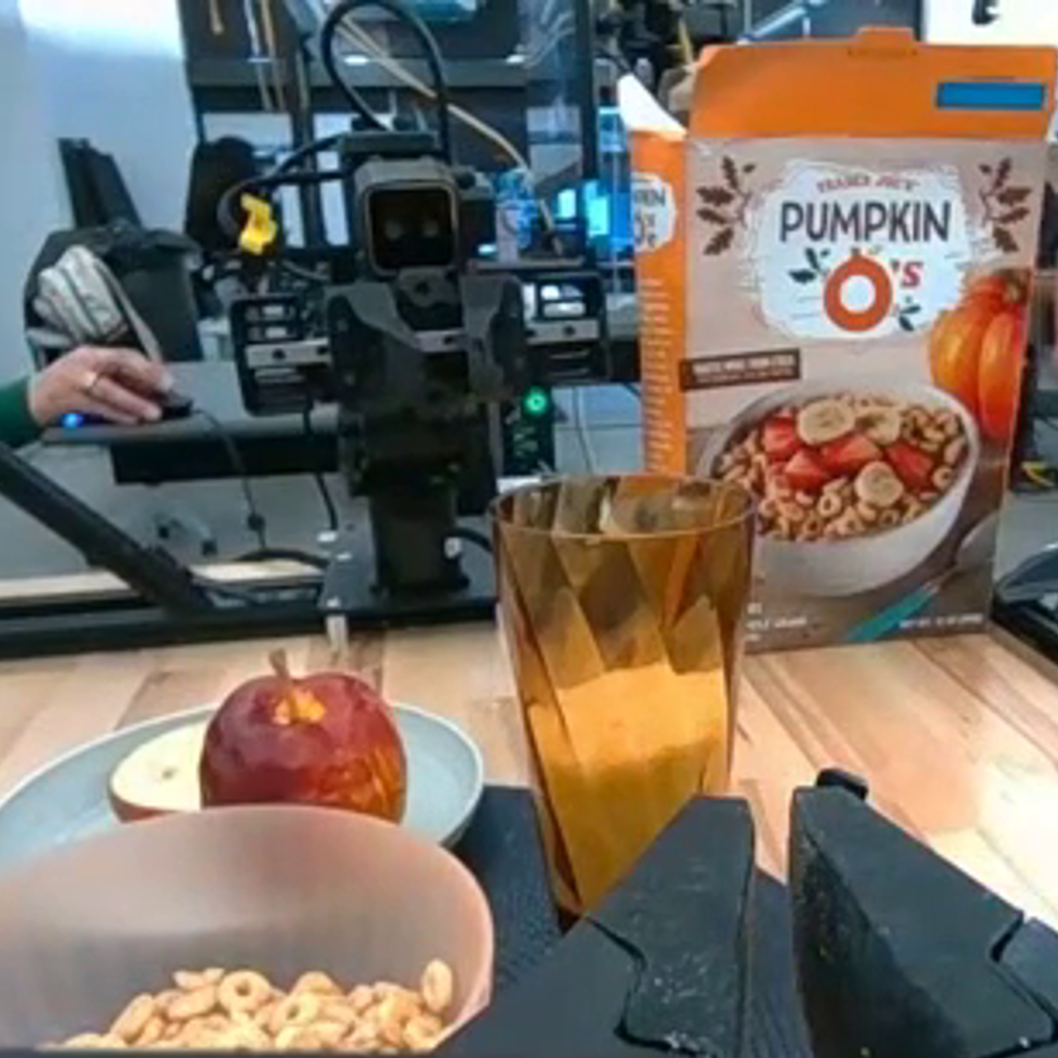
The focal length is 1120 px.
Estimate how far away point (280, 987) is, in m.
0.356
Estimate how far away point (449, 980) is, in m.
0.319
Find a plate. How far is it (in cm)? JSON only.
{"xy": [56, 811], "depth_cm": 44.9}
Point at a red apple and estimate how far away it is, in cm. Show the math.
Pixel: (304, 746)
Opposite edges: (207, 725), (400, 743)
Span in pixels = sqrt((400 - 207)**2 + (743 - 725)**2) = 194 px
Real span ~ 6.3 cm
Distance from the camera = focal length * real span / span in pixels = 1120 * 6.3 / 194 = 36.4 cm
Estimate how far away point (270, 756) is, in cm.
36.5
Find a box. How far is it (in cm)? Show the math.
Pixel: (839, 205)
Opposite edges: (643, 351), (1028, 327)
Span in pixels = sqrt((1028 - 643)**2 + (351 - 327)**2) = 386 px
Real span ~ 21.9 cm
Distance from the camera = focal length * real span / span in pixels = 1120 * 21.9 / 386 = 63.5 cm
